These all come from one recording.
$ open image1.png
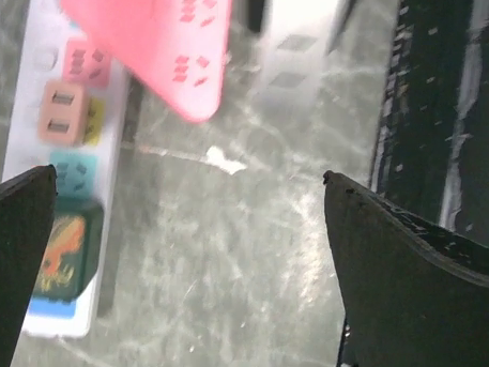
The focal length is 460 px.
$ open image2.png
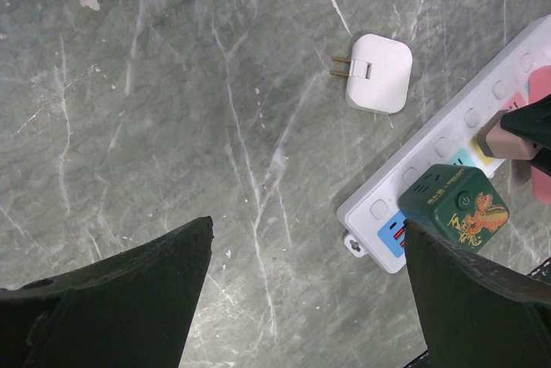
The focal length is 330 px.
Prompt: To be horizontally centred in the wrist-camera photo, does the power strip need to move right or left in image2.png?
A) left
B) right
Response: A

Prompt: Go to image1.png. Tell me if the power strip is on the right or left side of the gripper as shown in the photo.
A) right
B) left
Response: B

